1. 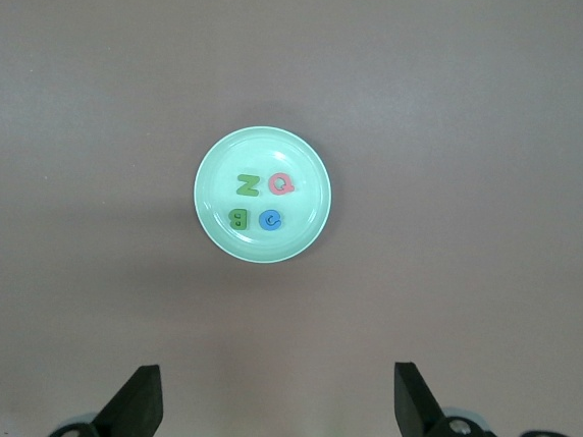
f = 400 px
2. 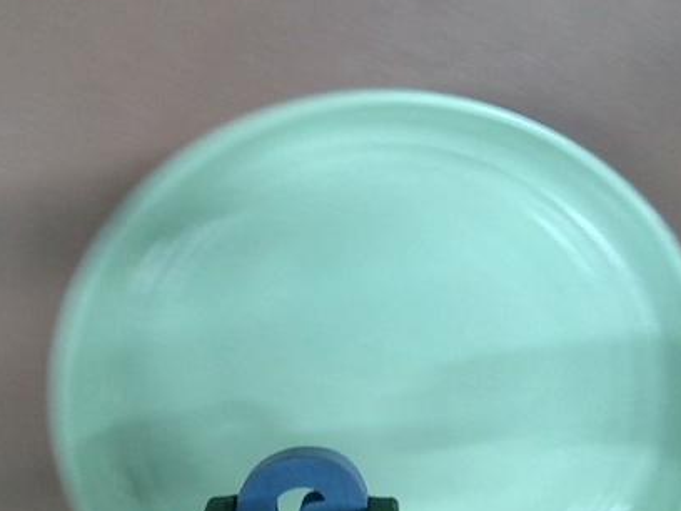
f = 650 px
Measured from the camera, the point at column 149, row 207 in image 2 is 18.4 cm away.
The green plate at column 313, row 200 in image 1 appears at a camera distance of 59.1 cm.
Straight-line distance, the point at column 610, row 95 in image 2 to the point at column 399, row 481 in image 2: 14.0 cm.
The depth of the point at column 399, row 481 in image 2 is 21.6 cm.
